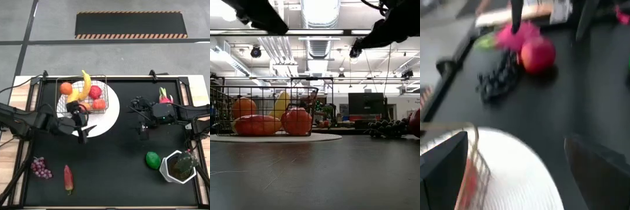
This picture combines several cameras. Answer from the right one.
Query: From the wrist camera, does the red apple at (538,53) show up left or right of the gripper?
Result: For the red apple at (538,53), it's right.
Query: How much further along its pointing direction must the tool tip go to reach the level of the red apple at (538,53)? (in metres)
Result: 0.342 m ahead.
